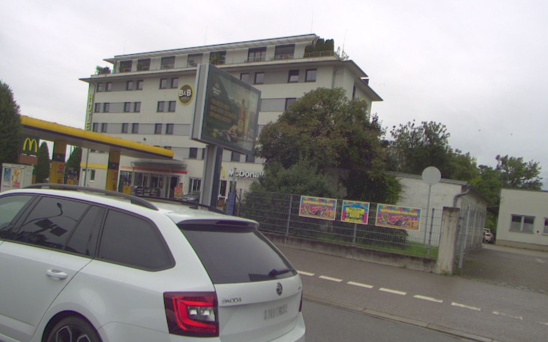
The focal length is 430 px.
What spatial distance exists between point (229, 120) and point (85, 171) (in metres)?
49.6

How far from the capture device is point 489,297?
368 inches

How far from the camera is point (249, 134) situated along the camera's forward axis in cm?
1896

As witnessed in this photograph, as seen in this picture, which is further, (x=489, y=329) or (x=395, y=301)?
(x=395, y=301)

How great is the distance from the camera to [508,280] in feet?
38.0

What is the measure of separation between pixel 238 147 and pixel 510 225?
33352mm

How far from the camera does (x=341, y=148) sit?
17089mm

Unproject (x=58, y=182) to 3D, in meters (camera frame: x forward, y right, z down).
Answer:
(41.87, -21.34, 1.08)

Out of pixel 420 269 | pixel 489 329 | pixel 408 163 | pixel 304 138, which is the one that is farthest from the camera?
pixel 408 163

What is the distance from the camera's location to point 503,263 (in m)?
15.7

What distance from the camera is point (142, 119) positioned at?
55634 millimetres

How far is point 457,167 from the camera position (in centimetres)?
3719

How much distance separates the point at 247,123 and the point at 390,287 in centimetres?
1104

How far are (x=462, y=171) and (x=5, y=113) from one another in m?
38.5

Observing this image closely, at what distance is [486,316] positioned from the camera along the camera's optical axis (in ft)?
25.9

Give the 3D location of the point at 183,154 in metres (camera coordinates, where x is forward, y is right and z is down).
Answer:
(51.71, -10.91, -1.87)

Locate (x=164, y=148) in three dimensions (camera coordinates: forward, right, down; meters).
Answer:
(53.28, -13.55, -2.61)

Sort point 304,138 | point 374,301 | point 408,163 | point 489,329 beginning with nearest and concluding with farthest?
point 489,329, point 374,301, point 304,138, point 408,163

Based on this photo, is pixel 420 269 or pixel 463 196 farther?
pixel 463 196

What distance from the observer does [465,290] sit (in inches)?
388

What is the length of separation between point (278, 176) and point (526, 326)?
29.7 ft

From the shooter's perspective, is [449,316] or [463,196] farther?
[463,196]

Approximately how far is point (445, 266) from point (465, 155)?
3590cm
